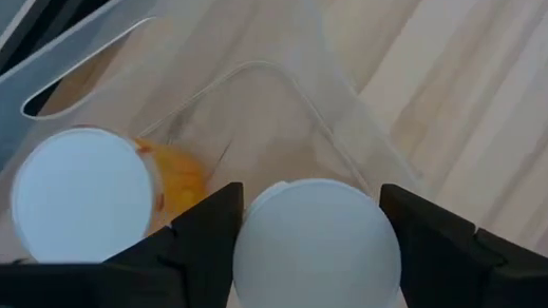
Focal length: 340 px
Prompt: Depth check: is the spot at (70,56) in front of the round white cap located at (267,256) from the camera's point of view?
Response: nope

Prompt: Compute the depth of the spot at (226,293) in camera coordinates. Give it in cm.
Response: about 9.0 cm

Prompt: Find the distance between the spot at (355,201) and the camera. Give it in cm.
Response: about 8.8 cm

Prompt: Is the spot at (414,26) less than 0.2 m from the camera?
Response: yep

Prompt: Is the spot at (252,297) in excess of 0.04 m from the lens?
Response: yep

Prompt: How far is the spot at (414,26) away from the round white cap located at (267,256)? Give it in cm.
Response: about 14.1 cm

